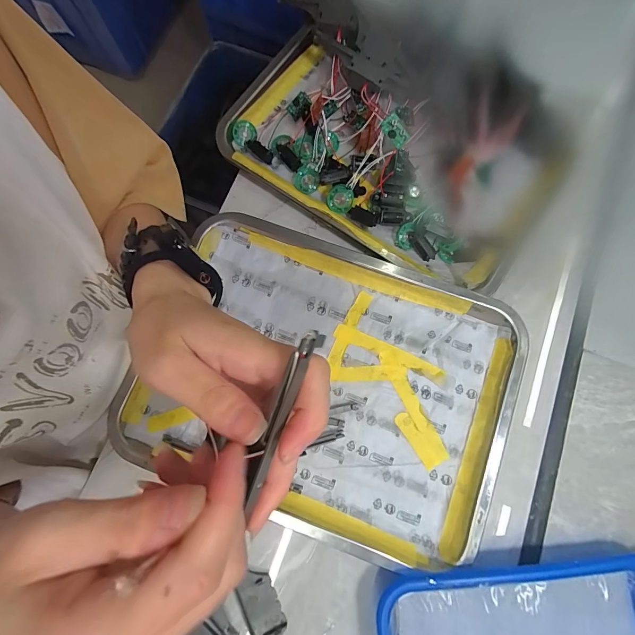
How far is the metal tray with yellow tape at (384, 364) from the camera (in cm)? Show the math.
Endpoints: (122, 382), (489, 507)
Real size ≈ 38.1 cm
Size in the image = √((489 − 122)² + (507 − 382)²) = 388 px
Focal length ≈ 340 px
Depth = focal length × real size ÷ size in the image = 340 × 38.1 ÷ 388 = 33.4 cm
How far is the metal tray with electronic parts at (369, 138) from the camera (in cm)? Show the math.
Endpoints: (249, 85), (519, 237)
Real size ≈ 33.2 cm
Size in the image = √((519 − 249)² + (237 − 85)²) = 310 px
Depth = focal length × real size ÷ size in the image = 340 × 33.2 ÷ 310 = 36.4 cm
